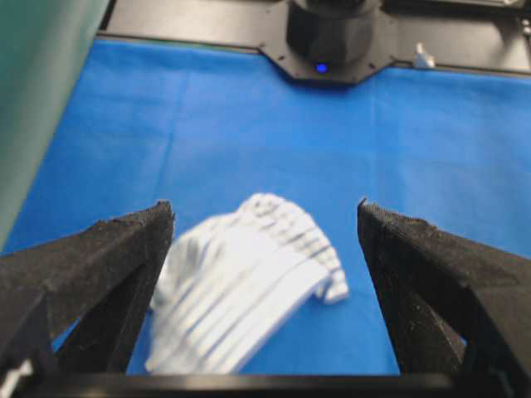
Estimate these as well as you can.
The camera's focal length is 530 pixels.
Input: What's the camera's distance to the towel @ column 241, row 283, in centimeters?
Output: approximately 55.4 centimeters
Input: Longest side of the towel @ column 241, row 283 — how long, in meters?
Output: approximately 0.218 meters
